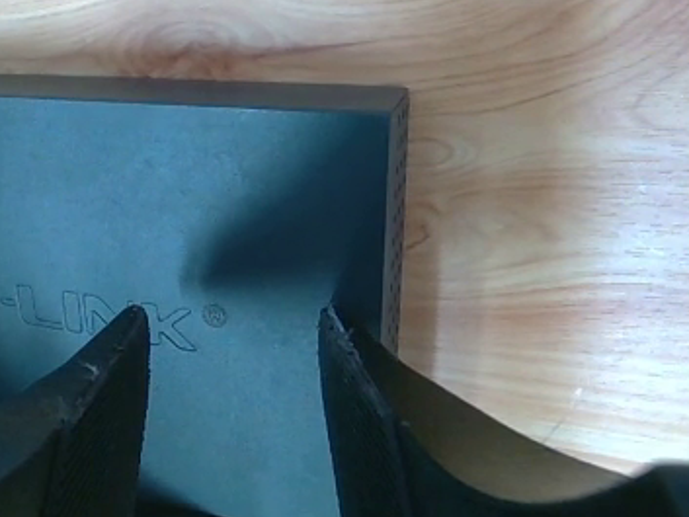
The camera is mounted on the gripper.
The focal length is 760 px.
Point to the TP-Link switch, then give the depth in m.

(75,203), 0.155m

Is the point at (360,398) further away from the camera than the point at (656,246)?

no

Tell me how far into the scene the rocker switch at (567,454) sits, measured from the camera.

I can't tell, because I don't see any rocker switch.

